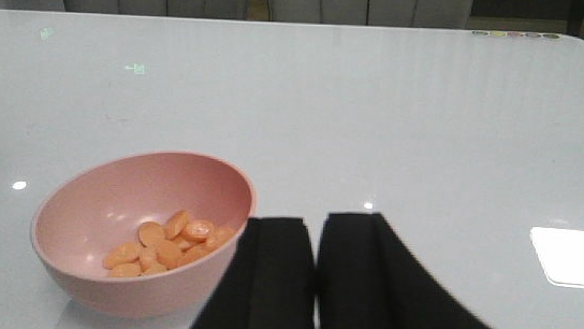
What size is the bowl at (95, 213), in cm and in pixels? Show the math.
Real span ≈ 12.6 cm
Edges: (45, 268), (255, 198)
Span in the image = √((255 − 45)² + (268 − 198)²) = 221 px
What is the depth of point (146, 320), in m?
0.325
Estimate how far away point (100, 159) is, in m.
0.494
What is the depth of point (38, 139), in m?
0.528
